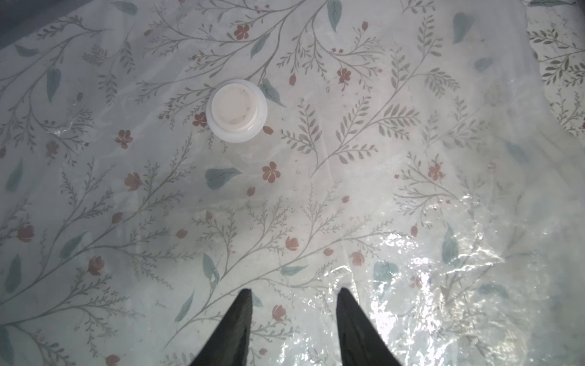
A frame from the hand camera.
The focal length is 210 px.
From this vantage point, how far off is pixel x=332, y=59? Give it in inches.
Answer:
I'd say 7.6 in.
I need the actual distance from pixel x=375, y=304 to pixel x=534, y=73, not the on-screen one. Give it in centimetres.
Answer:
Somewhere around 23.8 cm.
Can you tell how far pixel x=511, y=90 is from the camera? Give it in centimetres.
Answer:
About 18.3 cm from the camera.
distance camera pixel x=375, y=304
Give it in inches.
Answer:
Depth: 6.7 in.
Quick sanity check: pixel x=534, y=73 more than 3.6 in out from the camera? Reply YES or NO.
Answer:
YES
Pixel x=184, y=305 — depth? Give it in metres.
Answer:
Close to 0.175 m.
